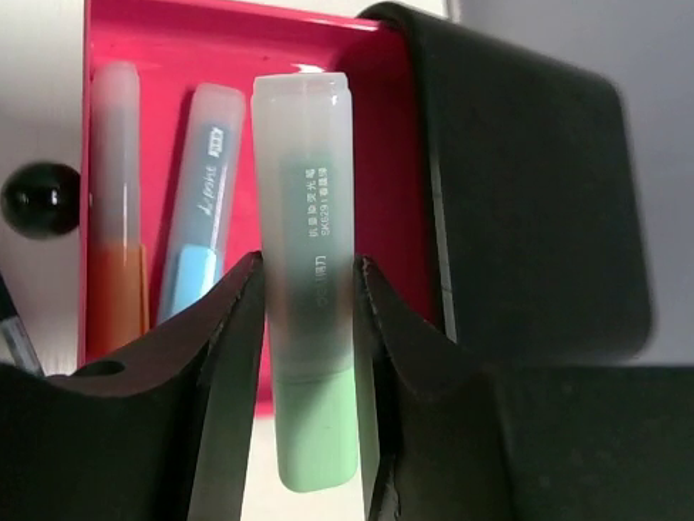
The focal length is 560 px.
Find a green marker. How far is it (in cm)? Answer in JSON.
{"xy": [302, 111], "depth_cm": 12.4}
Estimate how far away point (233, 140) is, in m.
0.246
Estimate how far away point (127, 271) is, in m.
0.213
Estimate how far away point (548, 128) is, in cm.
29.9
